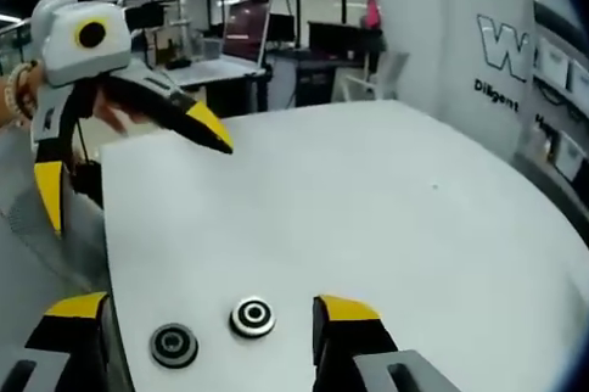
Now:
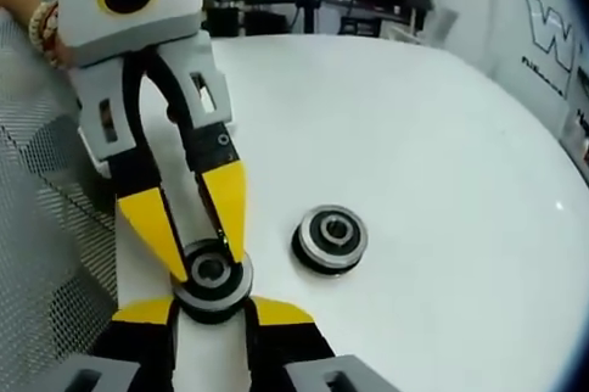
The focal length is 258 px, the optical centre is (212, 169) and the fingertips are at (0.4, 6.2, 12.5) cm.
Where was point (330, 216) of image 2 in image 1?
[251, 304]
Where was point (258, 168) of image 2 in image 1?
[203, 250]
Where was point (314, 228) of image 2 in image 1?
[241, 312]
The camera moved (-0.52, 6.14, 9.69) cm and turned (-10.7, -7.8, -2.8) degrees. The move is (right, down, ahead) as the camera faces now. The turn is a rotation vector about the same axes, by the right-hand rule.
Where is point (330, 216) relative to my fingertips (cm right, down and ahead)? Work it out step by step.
In image 1: (251, 304)
Lens distortion: too large to triangulate
Depth ≈ 13.6 cm
Right of the camera ≈ 6.8 cm
Down from the camera ≈ 2.7 cm
From the fingertips = (right, down, depth) - fingertips = (6.8, 2.7, 13.6) - (0.4, 6.2, 12.5) = (6.4, -3.5, 1.1) cm
Between the fingers? no
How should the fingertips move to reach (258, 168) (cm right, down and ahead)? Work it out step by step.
In image 1: (203, 250)
Lens distortion: too large to triangulate
Depth ≈ 20.1 cm
Right of the camera = (x - centre x) * depth / focal length = (258 - 212) * 20.1 / 258 = 3.6 cm
Down from the camera = (y - centre y) * depth / focal length = (168 - 169) * 20.1 / 258 = -0.1 cm
From the fingertips = (right, down, depth) - fingertips = (3.6, -0.1, 20.1) - (0.4, 6.2, 12.5) = (3.2, -6.3, 7.6) cm
Between the fingers? no
